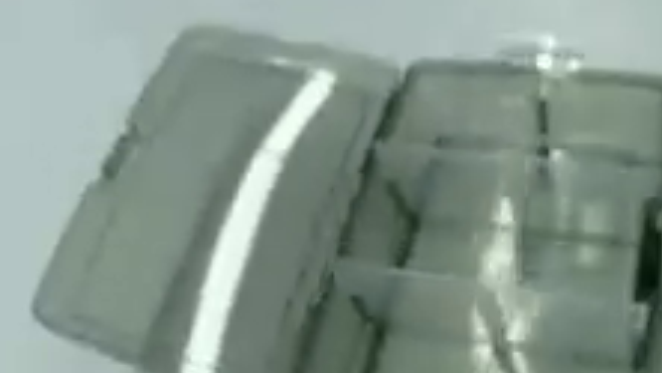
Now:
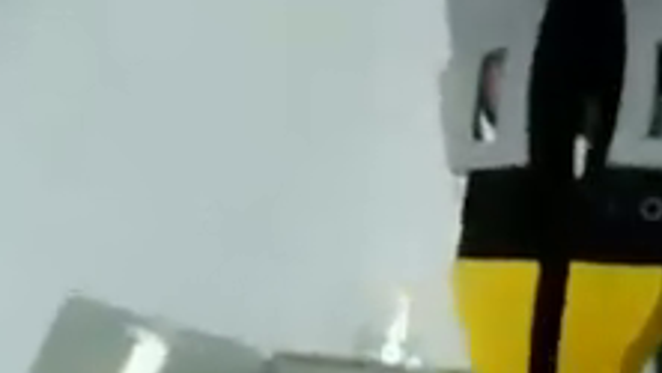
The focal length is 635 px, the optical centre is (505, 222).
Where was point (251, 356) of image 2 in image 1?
[384, 68]
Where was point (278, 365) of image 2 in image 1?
[415, 77]
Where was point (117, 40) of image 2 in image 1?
out of view
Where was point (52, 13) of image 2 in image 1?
out of view
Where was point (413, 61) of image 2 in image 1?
out of view
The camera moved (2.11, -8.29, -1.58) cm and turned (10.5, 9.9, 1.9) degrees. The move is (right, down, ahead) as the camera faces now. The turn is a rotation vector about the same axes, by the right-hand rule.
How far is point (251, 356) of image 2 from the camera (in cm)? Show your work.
In image 1: (384, 68)
Lens distortion: too large to triangulate
Depth by eye ~ 29.6 cm
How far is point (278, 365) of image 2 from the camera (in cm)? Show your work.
In image 1: (415, 77)
Lens distortion: too large to triangulate
Depth by eye ~ 29.3 cm
